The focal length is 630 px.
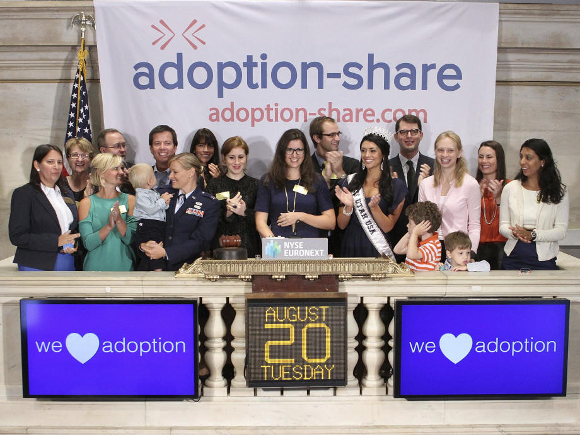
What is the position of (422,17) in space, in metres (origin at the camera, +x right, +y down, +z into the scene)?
(1.39, -2.10, 6.60)

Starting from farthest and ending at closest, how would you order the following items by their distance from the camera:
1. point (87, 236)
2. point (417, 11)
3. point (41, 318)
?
point (417, 11) → point (87, 236) → point (41, 318)

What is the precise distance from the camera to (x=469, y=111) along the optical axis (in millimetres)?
6723

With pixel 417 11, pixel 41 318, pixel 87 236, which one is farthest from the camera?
pixel 417 11

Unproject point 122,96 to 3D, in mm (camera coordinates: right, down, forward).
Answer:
(-1785, -1287, 6710)

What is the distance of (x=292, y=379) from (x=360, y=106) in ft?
11.4

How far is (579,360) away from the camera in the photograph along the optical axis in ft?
14.4

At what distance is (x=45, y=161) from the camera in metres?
4.99

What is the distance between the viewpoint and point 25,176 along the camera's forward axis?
750 cm

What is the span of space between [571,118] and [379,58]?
252 cm

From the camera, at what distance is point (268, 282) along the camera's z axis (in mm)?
4188

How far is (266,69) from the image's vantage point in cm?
672

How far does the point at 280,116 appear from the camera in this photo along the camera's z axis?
6.81 m

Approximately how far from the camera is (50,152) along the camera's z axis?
4972 mm

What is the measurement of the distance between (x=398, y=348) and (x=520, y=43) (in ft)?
14.8

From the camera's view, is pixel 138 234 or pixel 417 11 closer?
pixel 138 234

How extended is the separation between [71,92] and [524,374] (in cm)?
565

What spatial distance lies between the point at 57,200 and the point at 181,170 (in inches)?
40.2

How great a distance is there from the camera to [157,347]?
4226 mm

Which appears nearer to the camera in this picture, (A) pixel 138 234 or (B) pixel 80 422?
(B) pixel 80 422

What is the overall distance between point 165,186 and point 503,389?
3.26m

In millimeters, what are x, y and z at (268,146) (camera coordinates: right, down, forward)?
(-237, -774, 6860)

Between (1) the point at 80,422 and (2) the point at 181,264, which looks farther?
(2) the point at 181,264
